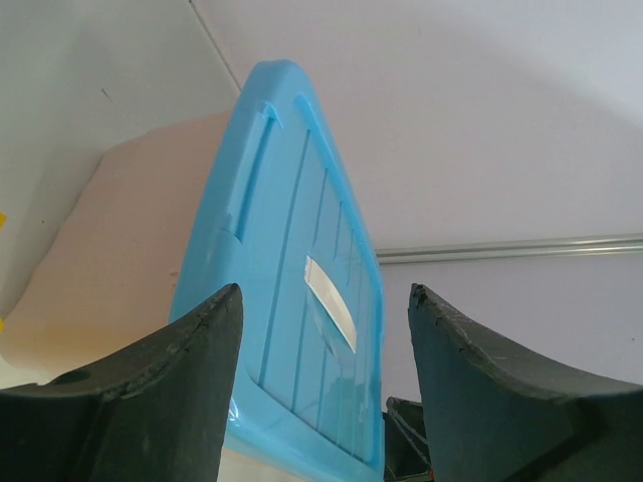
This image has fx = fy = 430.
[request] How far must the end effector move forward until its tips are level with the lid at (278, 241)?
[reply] Around 7.3 cm forward.
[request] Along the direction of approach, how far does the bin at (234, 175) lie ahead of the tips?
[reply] Around 7.8 cm to go.
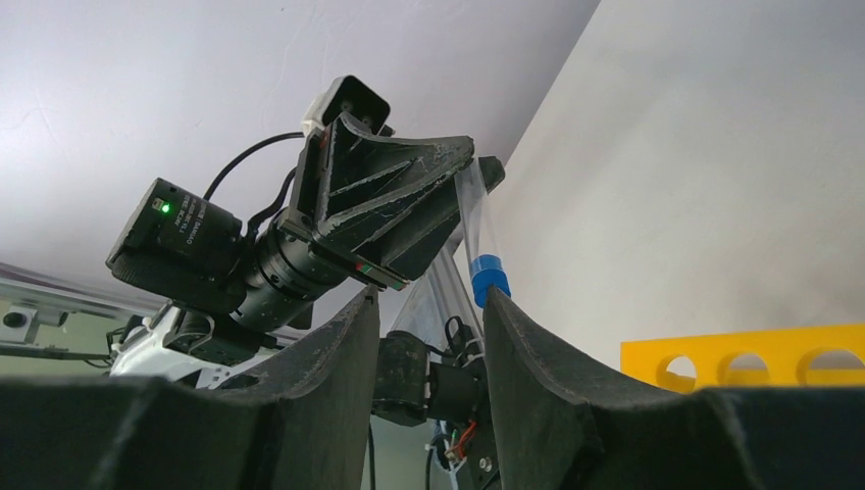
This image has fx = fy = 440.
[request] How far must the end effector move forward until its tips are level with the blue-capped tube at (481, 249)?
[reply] Around 1.8 cm forward.
